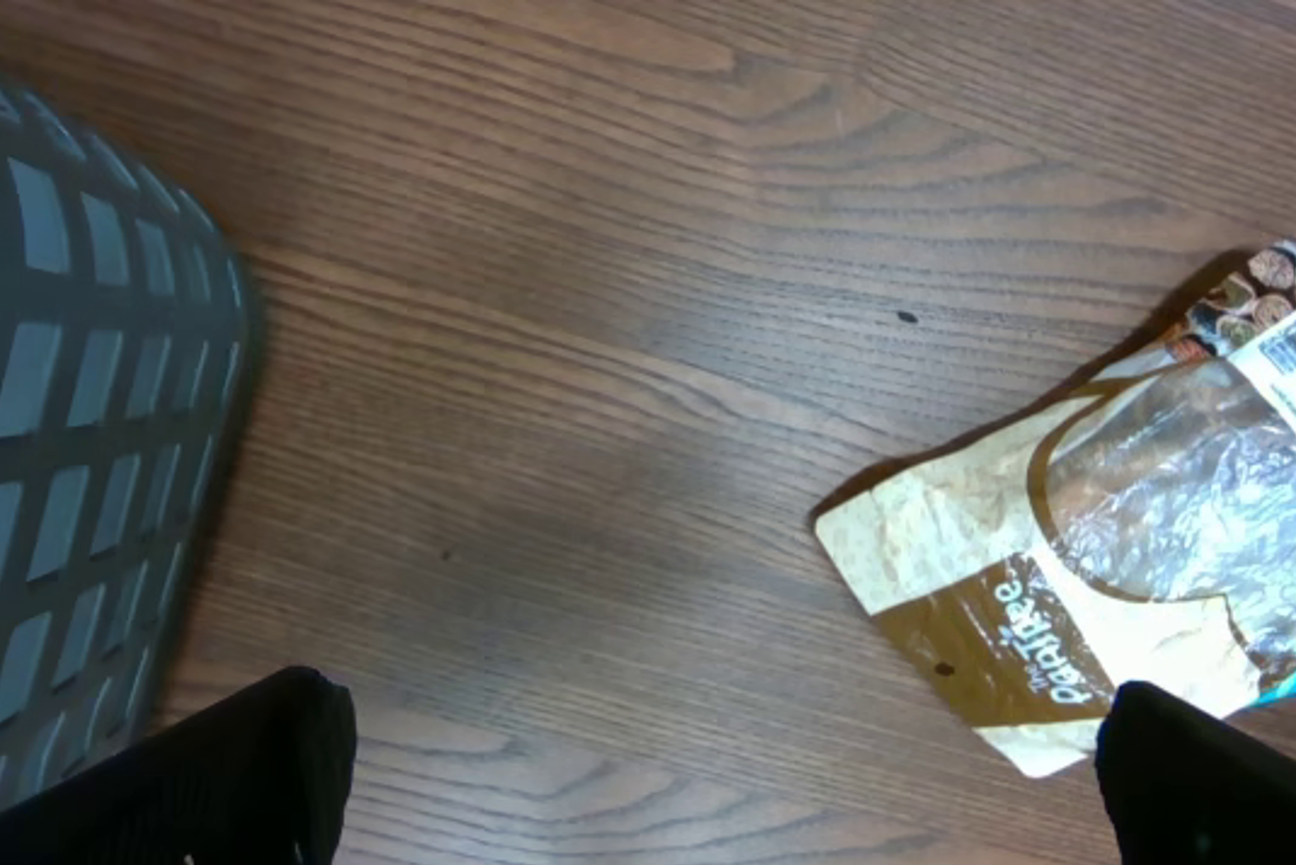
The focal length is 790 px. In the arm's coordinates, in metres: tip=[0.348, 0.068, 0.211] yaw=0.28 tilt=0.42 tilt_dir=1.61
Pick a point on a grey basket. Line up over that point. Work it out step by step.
Grey basket: at (100, 316)
Spot straight below the gripper: (661, 493)
Offset right in the picture ≈ -0.135 m
Offset up in the picture ≈ 0.056 m
Picture right, in the arm's axes = (cos(yaw), sin(yaw)) = (cos(0.28), sin(0.28)) = (0.961, 0.276)
Picture up, in the arm's axes = (-sin(yaw), cos(yaw)) = (-0.276, 0.961)
Move = offset right · picture right + offset up · picture up = -0.135 · (0.961, 0.276) + 0.056 · (-0.276, 0.961) = (-0.145, 0.017) m
Target = tip + move = (0.348, 0.068) + (-0.145, 0.017) = (0.203, 0.085) m
Length of the move = √((-0.145)² + 0.017²) = 0.146 m
Lined up to begin with (within 0.02 m)? 0.146 ≥ 0.02, so no
